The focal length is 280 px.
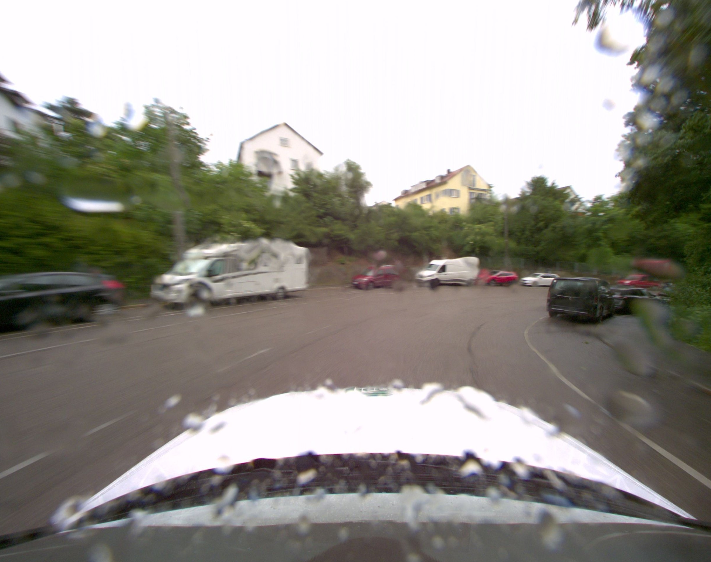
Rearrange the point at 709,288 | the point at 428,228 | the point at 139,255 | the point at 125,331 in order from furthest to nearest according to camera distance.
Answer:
the point at 428,228, the point at 139,255, the point at 709,288, the point at 125,331

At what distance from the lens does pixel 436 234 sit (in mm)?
30990

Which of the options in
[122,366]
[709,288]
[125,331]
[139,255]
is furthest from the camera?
[139,255]

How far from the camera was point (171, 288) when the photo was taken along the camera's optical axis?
35.9ft

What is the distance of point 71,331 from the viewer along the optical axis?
727cm

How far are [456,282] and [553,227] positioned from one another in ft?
52.1

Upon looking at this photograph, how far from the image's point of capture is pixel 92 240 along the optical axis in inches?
480

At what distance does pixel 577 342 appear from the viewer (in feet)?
25.3

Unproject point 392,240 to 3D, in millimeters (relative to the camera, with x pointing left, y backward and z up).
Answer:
(-3985, -30373, 4308)

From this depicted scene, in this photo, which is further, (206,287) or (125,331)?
(206,287)

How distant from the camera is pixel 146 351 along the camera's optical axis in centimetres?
568

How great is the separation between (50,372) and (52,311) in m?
4.39

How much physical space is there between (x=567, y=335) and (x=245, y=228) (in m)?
17.6

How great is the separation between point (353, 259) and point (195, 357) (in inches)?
873

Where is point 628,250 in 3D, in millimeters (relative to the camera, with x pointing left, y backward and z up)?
(-43955, -44261, 4865)

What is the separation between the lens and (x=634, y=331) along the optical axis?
9.18 meters

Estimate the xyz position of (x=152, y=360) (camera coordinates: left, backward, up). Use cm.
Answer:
(359, -516, -138)

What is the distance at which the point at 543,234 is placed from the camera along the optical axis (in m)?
33.3

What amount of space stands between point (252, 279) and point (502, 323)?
1080 centimetres

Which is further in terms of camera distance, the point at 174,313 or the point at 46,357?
the point at 174,313

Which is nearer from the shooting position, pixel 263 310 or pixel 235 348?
pixel 235 348

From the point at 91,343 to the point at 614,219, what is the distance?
1850 inches

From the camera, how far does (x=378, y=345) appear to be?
6397 mm
